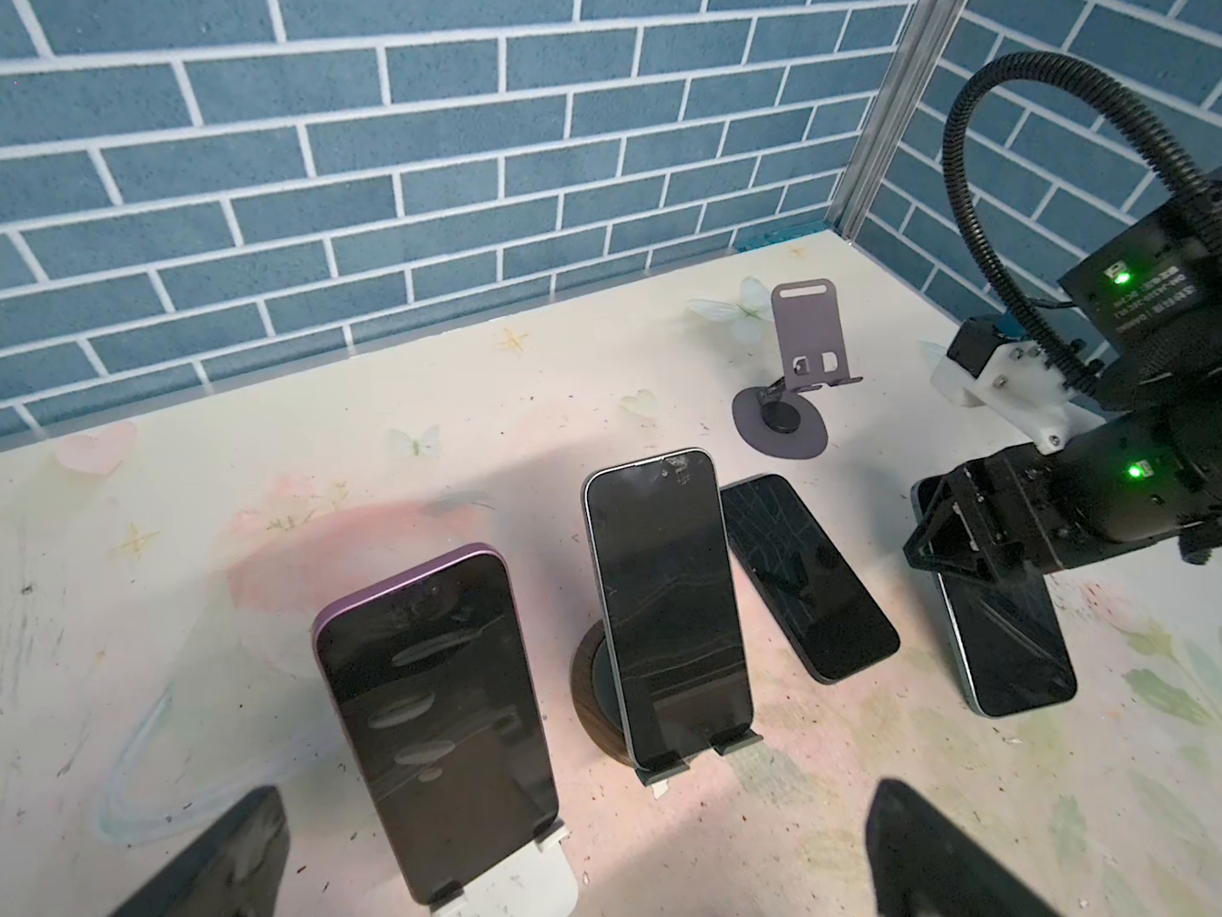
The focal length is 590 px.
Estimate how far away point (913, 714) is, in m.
0.369
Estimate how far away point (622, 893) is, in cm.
29.8
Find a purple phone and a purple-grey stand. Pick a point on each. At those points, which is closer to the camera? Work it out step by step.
Purple phone: at (416, 643), depth ≈ 20.9 cm
Purple-grey stand: at (777, 421), depth ≈ 50.7 cm
Compare the depths: 20.9 < 50.7
Closer to the camera: purple phone
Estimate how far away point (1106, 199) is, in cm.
53.4
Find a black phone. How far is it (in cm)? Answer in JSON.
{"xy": [835, 625], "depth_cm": 39.2}
